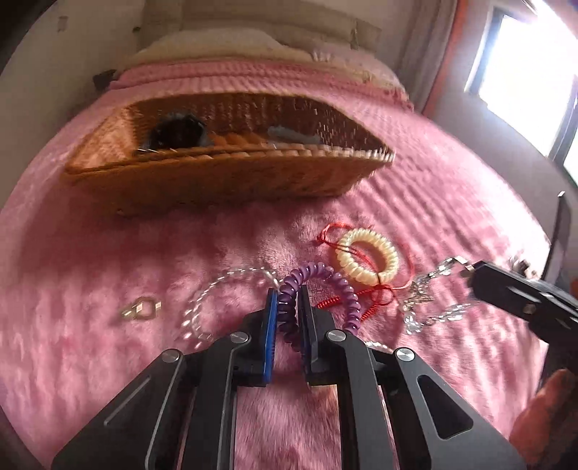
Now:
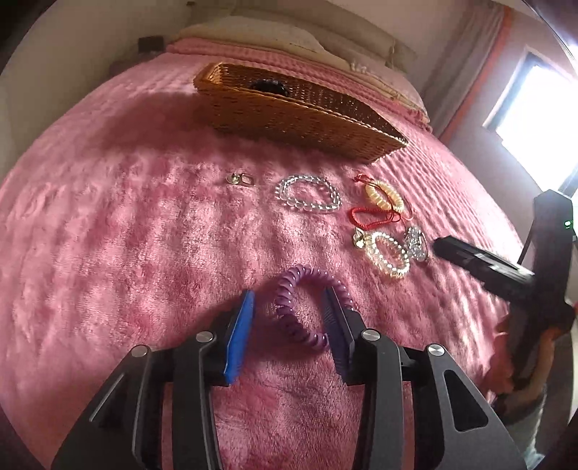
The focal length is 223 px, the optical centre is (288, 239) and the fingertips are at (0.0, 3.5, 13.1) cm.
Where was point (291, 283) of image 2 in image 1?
out of view
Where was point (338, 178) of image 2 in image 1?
[290, 249]
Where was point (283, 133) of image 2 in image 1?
[196, 197]
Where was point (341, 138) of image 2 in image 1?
[284, 182]
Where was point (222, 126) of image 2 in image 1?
[118, 211]
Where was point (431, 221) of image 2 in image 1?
[439, 260]
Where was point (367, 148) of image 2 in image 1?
[332, 180]
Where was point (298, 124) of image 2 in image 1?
[211, 182]
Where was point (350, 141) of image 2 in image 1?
[302, 180]
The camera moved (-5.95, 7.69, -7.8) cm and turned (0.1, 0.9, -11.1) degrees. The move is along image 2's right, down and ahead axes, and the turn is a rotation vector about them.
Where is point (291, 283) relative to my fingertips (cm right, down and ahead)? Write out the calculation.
Match in image 1: out of view, so can't triangulate
Estimated depth ≈ 13.3 cm
Right of the camera = (x − centre x) × depth / focal length = (291 − 288) × 13.3 / 223 = 0.2 cm
Down from the camera = (y − centre y) × depth / focal length = (283 − 239) × 13.3 / 223 = 2.6 cm
From the fingertips = (right, down, depth) − fingertips = (0.2, 2.6, 13.3) − (0.0, 3.5, 13.1) = (0.2, -0.9, 0.2) cm
Between the fingers? yes
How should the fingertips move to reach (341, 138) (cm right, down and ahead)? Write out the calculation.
Match in image 1: (284, 182)
Lens distortion: too large to triangulate
Estimated depth ≈ 24.5 cm
Right of the camera ≈ 6.4 cm
Down from the camera ≈ -12.2 cm
From the fingertips = (right, down, depth) − fingertips = (6.4, -12.2, 24.5) − (0.0, 3.5, 13.1) = (6.4, -15.7, 11.4) cm
Between the fingers? no
